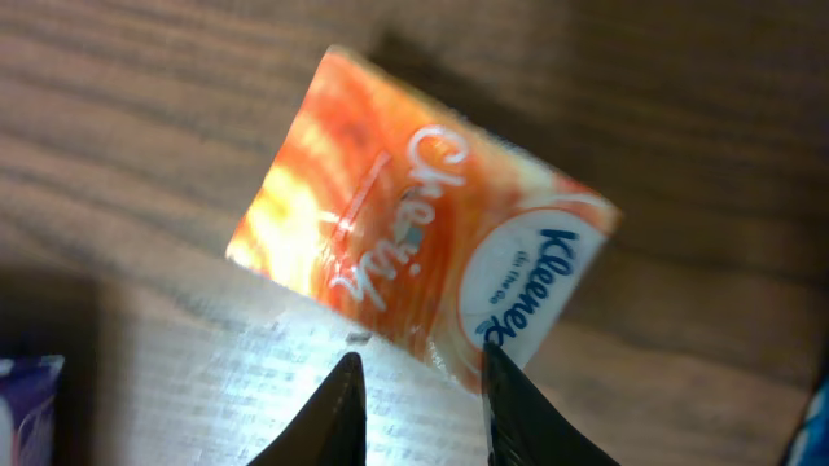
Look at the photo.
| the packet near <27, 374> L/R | left |
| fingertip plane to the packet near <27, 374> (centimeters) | 1.5 |
